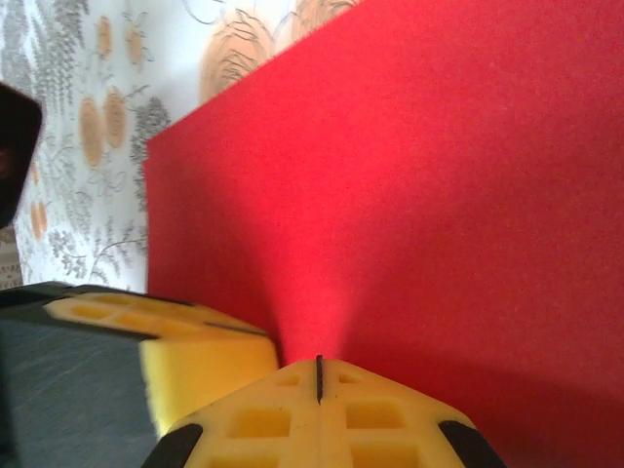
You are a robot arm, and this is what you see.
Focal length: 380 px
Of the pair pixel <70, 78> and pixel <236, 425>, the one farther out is pixel <70, 78>.
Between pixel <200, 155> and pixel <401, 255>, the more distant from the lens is pixel <200, 155>.
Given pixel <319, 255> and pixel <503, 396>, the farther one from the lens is pixel <319, 255>.
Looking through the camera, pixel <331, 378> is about 0.079 meters away.
